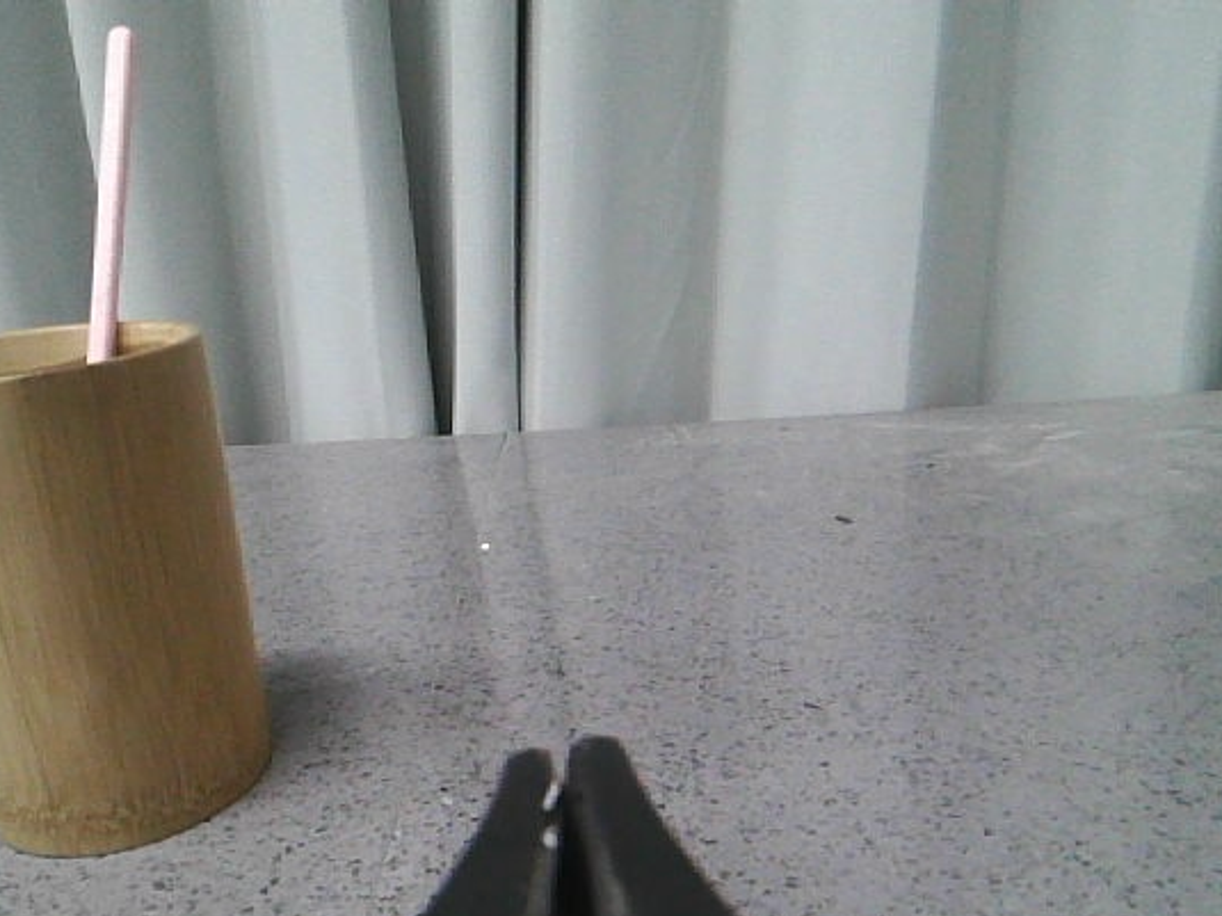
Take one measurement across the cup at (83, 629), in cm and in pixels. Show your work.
Physical span ≈ 14.8 cm
Edges: (26, 332), (125, 848)
Apparent span = √((125 - 26)² + (848 - 332)²) = 525 px
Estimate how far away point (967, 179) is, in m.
0.66
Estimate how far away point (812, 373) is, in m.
0.70
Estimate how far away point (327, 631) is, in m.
0.42
